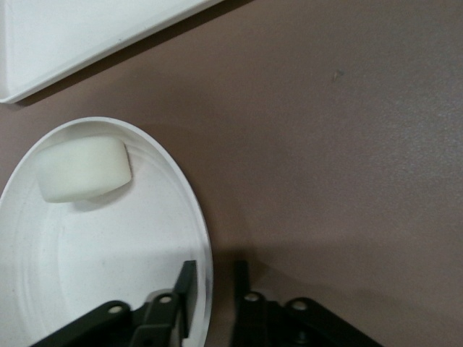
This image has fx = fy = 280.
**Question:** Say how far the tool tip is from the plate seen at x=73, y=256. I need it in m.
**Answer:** Approx. 0.114m

